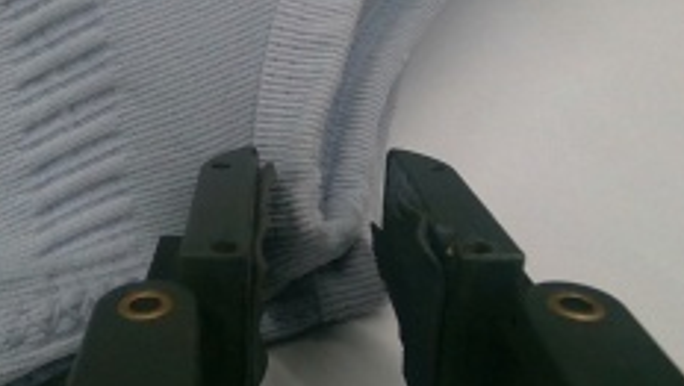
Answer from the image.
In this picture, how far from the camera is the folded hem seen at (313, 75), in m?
0.101 m
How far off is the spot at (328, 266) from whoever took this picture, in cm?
9.9 cm
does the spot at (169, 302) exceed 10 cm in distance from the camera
nope
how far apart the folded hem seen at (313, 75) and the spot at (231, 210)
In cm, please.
3.2 cm
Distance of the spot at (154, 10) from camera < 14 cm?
yep
